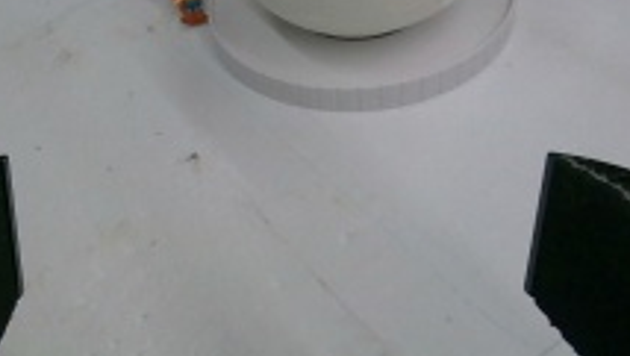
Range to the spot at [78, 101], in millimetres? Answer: 343
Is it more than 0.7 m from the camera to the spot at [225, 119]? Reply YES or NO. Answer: NO.
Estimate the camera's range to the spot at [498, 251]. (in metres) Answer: 0.268
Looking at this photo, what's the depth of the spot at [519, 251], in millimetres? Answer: 268
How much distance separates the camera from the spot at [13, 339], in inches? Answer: 9.9
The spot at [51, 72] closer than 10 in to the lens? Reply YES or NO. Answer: NO.
